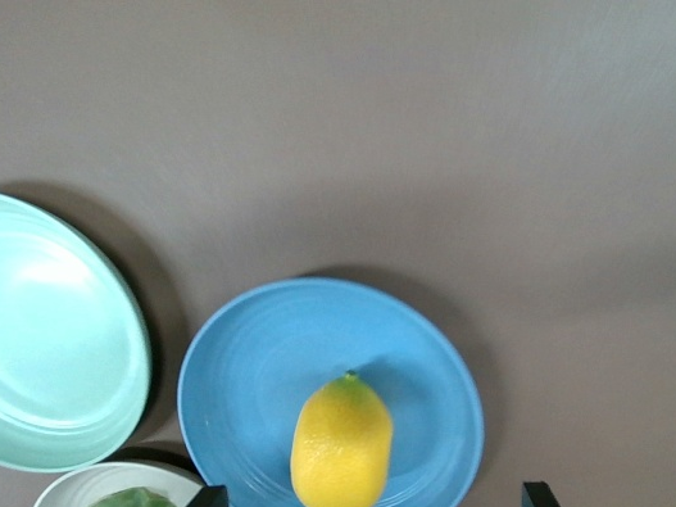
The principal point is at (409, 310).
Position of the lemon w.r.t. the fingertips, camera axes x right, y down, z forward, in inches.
[-1.2, 1.0, 4.6]
